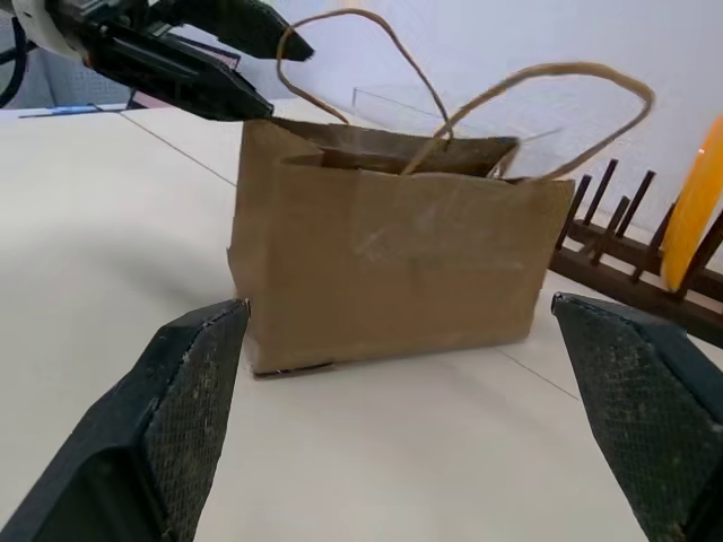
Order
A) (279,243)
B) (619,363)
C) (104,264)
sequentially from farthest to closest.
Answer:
(104,264)
(279,243)
(619,363)

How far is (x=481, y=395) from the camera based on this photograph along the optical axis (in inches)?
11.03

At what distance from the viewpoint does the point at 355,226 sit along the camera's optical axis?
24.0 cm

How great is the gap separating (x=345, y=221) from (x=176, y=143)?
16.55 inches

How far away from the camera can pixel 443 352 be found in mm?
309

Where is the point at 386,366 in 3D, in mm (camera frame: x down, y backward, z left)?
(62, -288, -20)

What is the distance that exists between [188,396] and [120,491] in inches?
0.61

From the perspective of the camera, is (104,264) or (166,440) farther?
(104,264)

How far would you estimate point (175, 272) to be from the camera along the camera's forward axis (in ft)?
1.109

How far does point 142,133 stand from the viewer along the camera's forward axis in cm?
58.1

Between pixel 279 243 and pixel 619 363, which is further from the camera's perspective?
pixel 279 243

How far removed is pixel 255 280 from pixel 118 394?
0.606 feet

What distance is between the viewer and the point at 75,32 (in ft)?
0.672

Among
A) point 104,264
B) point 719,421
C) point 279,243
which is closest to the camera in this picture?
point 719,421

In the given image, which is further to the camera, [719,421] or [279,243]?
[279,243]

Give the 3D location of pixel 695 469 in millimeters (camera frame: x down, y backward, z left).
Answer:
(28, -61, -47)

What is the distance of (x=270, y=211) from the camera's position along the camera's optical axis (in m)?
0.224

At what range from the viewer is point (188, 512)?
0.069 m

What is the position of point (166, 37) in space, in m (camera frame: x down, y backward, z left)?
(-0.105, -0.198, 0.085)

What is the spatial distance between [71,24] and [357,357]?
8.98 inches

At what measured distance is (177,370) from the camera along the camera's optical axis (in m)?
0.067
